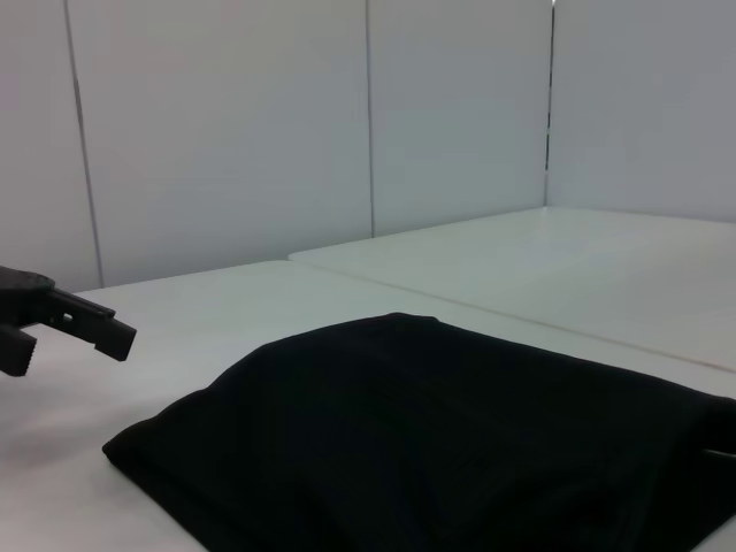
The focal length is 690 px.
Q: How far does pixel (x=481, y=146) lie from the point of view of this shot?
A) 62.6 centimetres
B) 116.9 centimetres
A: B) 116.9 centimetres
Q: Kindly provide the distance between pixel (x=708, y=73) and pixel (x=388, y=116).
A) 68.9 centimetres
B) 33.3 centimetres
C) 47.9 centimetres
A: C) 47.9 centimetres
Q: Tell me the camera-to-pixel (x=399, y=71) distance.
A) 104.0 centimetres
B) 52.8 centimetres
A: A) 104.0 centimetres
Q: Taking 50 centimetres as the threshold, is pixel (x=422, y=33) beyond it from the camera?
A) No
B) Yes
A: B) Yes
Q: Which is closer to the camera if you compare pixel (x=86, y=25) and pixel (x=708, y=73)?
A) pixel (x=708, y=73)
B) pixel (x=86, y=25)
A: B) pixel (x=86, y=25)
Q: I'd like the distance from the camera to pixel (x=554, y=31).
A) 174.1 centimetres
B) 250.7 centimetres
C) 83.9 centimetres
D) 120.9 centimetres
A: D) 120.9 centimetres
